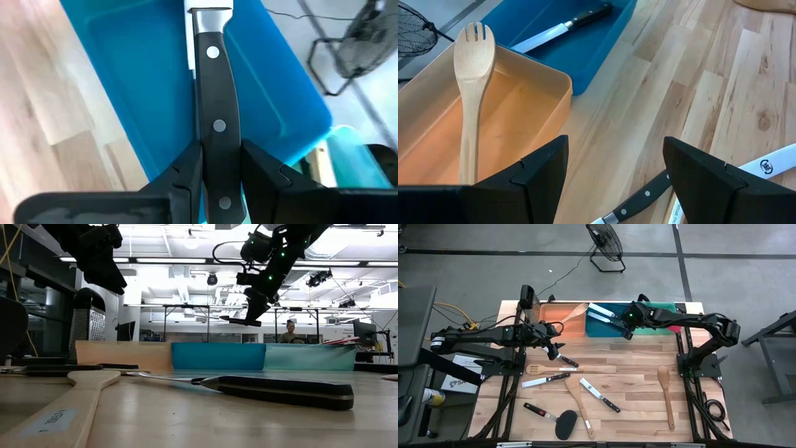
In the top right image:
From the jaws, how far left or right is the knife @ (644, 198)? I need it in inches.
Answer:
1.7 right
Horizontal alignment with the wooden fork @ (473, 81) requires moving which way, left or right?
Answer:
left
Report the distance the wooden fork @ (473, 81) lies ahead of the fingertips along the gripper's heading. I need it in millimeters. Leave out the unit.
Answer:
163
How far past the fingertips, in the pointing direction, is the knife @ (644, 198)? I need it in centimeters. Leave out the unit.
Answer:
9.6
